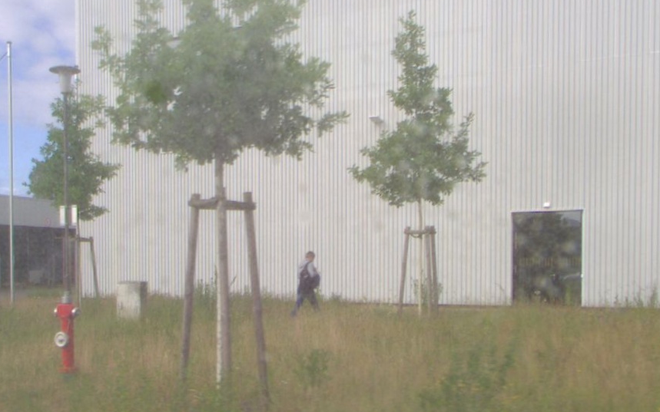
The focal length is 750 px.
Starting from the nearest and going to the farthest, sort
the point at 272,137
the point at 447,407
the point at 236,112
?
the point at 447,407 < the point at 236,112 < the point at 272,137

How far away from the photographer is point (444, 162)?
1495 centimetres

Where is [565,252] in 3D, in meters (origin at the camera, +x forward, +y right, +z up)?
(27.19, 8.05, -1.58)

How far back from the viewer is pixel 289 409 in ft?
22.6

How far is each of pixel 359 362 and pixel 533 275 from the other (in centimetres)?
1910

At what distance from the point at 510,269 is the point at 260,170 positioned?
30.5 feet

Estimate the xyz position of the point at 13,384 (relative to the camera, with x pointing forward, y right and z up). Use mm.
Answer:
(8963, -3978, -2144)

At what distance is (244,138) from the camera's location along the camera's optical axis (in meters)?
7.97

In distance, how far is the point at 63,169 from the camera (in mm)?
18423

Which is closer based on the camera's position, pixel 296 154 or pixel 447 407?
pixel 447 407

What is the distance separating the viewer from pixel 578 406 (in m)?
7.48

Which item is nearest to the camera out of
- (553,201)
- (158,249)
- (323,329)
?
(323,329)

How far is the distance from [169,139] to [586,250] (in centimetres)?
1853

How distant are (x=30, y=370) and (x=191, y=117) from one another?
4717mm

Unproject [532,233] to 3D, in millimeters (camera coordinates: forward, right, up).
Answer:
(24158, 6143, -854)

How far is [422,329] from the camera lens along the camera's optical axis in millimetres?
13162

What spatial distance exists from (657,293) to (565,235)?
4.82 m

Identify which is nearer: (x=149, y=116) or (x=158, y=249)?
(x=149, y=116)

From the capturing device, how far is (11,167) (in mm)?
22742

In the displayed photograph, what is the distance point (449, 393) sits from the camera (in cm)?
716

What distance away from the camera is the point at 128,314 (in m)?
15.5

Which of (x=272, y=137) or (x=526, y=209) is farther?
(x=526, y=209)

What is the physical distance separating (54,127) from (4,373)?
10.4 meters
